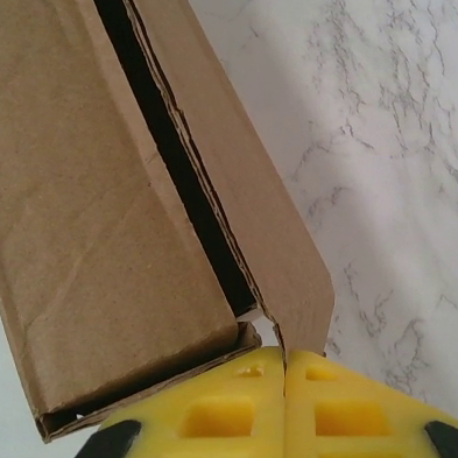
Q: What two moves in the plane at right angles to the fingers would put the TCP in line with the plain brown cardboard box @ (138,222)? Report lengths in centimetres.
A: Left by 3.4 cm, up by 2.2 cm
Q: What is the depth gap between the gripper fingertips and the plain brown cardboard box, along the approach direction only? Report lengths in centimetres.
A: 2.5 cm
